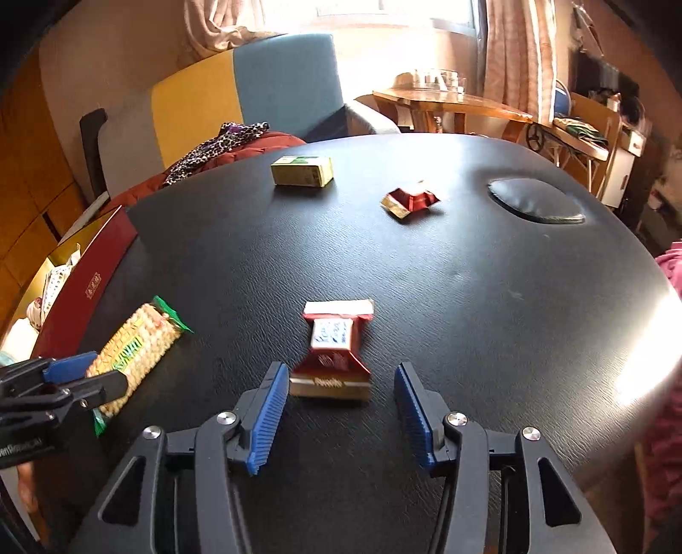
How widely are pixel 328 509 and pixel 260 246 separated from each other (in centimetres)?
20.7

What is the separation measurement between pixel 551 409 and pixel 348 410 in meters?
0.118

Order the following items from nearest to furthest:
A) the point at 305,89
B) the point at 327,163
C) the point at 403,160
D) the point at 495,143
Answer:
the point at 327,163, the point at 403,160, the point at 495,143, the point at 305,89

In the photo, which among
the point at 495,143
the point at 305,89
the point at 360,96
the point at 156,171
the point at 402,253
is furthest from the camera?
the point at 360,96

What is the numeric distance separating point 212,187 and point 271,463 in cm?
39.7

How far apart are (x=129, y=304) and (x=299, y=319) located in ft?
0.623

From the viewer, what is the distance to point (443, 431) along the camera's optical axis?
73mm

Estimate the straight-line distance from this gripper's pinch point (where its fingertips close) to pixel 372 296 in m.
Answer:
0.061

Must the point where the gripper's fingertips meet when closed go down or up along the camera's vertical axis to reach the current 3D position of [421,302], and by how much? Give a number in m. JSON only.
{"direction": "up", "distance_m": 0.034}

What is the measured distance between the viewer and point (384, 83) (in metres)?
0.944

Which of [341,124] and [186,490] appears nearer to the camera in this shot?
[186,490]

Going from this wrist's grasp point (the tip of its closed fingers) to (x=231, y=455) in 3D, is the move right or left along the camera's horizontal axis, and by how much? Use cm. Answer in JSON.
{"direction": "left", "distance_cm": 3.3}

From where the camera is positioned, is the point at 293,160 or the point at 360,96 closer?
the point at 293,160

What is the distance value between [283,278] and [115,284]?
9.10 inches

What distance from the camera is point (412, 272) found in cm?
18.4

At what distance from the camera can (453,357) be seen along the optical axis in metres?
0.137

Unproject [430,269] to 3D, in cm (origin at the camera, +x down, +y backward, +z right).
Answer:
(-2.1, -18.4, 6.6)

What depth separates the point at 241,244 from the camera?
233 mm

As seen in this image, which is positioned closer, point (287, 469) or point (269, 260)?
point (287, 469)

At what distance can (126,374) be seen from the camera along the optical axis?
0.415 feet

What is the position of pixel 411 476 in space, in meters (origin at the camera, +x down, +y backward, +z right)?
(0.083, -0.099, 0.034)

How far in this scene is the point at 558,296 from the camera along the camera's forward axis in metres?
0.152

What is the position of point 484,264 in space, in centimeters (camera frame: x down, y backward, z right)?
(-2.7, -18.2, 11.3)

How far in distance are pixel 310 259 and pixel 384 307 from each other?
7.4 centimetres

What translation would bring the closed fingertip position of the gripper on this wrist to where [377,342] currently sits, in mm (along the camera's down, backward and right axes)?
(-11, -21, 21)

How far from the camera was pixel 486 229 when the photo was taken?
21.3cm

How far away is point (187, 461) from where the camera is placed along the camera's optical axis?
2.43 inches
